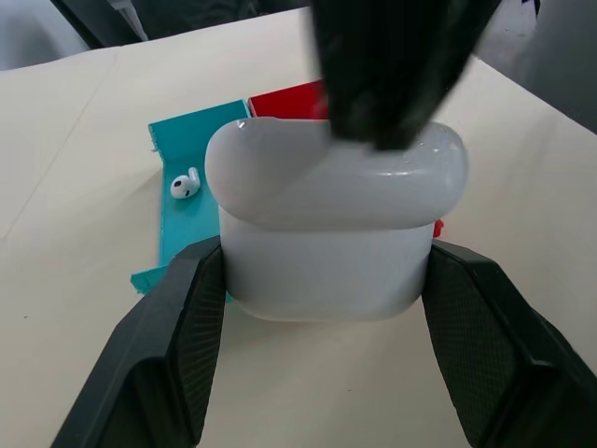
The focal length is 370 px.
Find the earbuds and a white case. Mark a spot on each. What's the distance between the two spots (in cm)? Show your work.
Earbuds: pixel (186, 184), depth ~ 26.4 cm
White case: pixel (334, 224), depth ~ 7.6 cm
Difference across the image ~ 9.2 cm
Depth difference = 26.4 - 7.6 = 18.8 cm
Total distance = sqrt(difference across the image**2 + depth difference**2) = sqrt(9.2**2 + 18.8**2) = 20.9 cm
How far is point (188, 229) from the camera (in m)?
0.244
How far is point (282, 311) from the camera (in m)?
0.087
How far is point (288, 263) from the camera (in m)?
0.083
